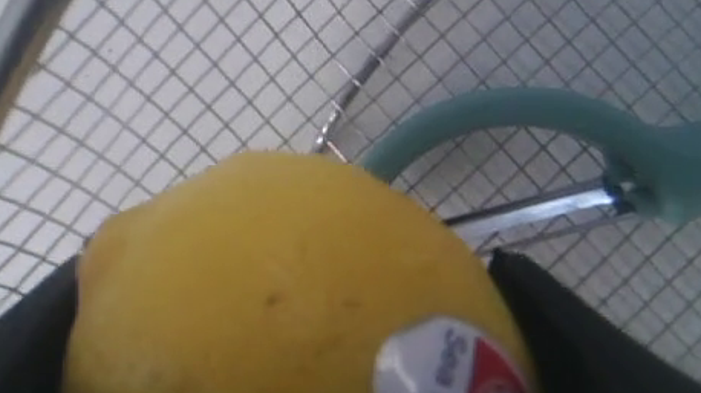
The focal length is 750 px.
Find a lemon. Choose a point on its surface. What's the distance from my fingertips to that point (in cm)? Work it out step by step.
Where the fingertips would meet: at (298, 307), depth ≈ 12.0 cm
Lemon: at (245, 297), depth ≈ 8.1 cm
Ahead = object depth − fingertip depth = 8.1 − 12.0 = -3.9 cm
Right of the fingertips ≈ -0.6 cm
Down from the fingertips ≈ -1.1 cm
Total distance = √(ahead² + right² + down²) = √((-3.9)² + (-0.6)² + (-1.1)²) = 4.1 cm
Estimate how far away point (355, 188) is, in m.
0.095
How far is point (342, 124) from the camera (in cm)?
16.7
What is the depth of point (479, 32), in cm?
16.8
